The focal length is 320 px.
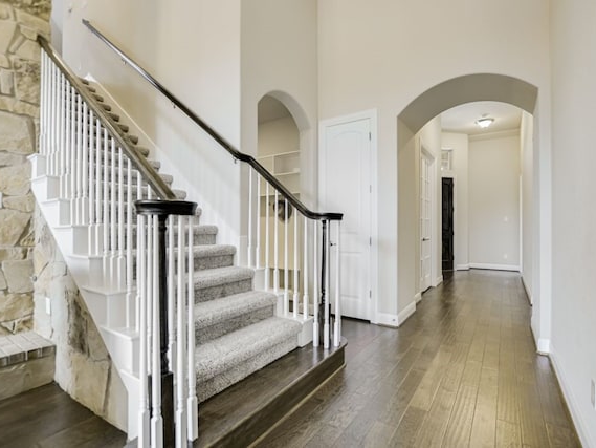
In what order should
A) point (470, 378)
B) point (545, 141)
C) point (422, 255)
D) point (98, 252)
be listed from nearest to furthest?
1. point (98, 252)
2. point (470, 378)
3. point (545, 141)
4. point (422, 255)

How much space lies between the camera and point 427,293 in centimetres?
517

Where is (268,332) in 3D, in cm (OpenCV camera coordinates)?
(-20, 76, 226)

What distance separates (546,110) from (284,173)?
3345 millimetres

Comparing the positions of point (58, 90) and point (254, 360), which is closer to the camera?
point (254, 360)

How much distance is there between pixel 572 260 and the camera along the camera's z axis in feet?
6.42

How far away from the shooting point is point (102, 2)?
472cm

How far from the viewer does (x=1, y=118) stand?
8.99 ft

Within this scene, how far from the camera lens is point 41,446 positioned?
5.59 ft

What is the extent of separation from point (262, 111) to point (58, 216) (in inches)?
149

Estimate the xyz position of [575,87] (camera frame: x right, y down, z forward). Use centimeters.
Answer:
(165, -81, 187)

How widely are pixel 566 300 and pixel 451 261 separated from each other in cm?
574

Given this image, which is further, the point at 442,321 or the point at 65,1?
the point at 65,1

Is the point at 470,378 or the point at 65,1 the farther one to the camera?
the point at 65,1

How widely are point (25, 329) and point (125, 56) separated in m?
2.84

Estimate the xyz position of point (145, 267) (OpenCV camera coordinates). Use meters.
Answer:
(-0.68, 0.19, 1.45)

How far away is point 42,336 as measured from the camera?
107 inches

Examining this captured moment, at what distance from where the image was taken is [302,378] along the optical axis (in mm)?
2035

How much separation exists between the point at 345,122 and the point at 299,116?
1.83ft

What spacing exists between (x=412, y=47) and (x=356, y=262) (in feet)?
7.97

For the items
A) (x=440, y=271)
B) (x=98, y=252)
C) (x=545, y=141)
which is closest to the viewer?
(x=98, y=252)

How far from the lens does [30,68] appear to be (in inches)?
114

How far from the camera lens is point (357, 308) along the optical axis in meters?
3.77
